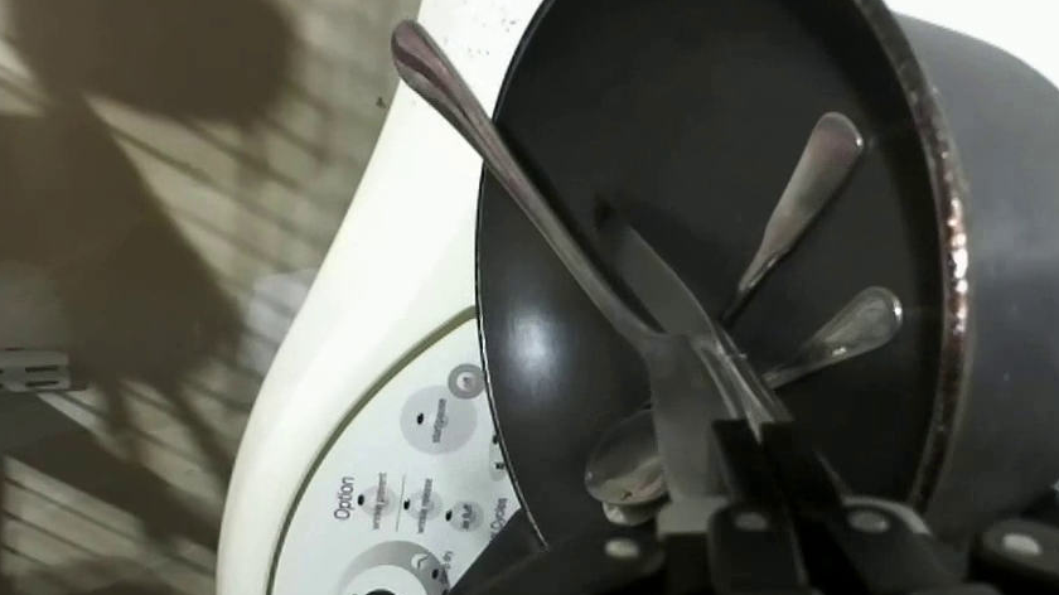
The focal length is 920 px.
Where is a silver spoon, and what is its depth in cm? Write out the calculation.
Position in the image: (833, 148)
Endpoints: (735, 318), (848, 120)
Size in the image = sqrt((848 - 735)**2 + (318 - 120)**2) = 228 px
Physical size ~ 6.3 cm
Depth = focal length * physical size / size in the image = 920 * 6.3 / 228 = 25.4 cm
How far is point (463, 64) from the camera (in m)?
0.440
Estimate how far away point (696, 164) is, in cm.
27.6
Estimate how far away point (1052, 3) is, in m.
0.300
